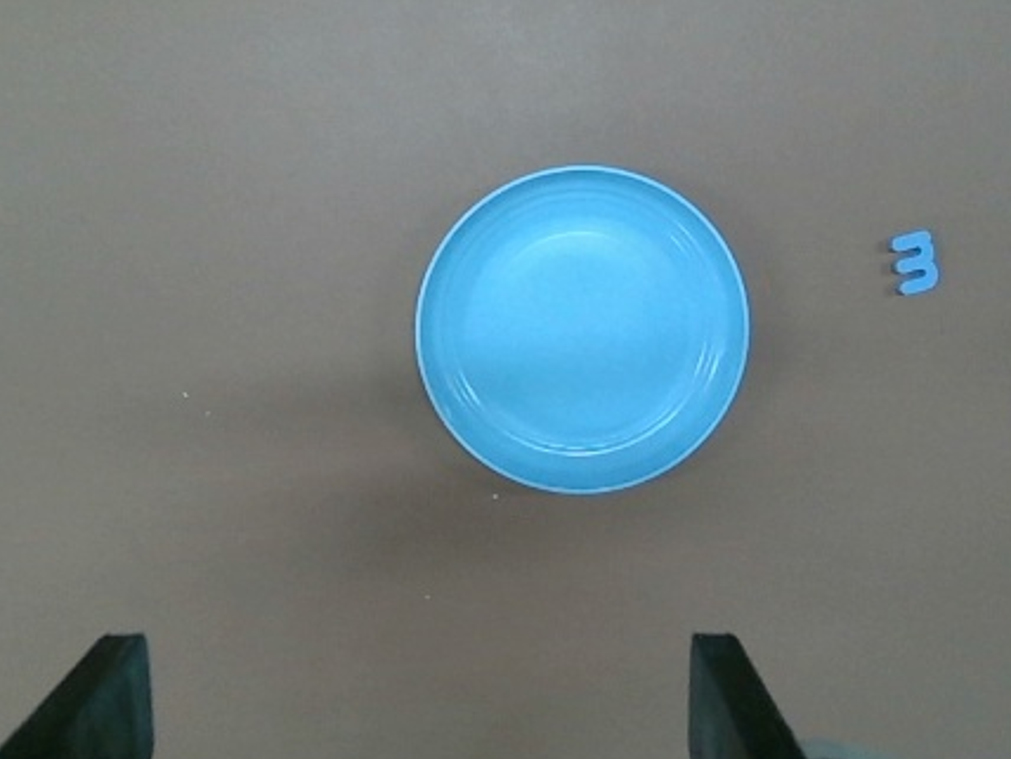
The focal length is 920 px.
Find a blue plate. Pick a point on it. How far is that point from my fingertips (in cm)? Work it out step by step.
Where the fingertips would meet: at (422, 654), depth ≈ 16.4 cm
Blue plate: at (584, 315), depth ≈ 56.0 cm
Forward = object depth − fingertip depth = 56.0 − 16.4 = 39.6 cm
Right of the fingertips ≈ 7.4 cm
Down from the fingertips ≈ -5.8 cm
Total distance = √(forward² + right² + down²) = √(39.6² + 7.4² + (-5.8)²) = 40.7 cm
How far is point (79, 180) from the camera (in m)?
0.56
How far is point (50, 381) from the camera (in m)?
0.57
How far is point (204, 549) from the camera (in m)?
0.59
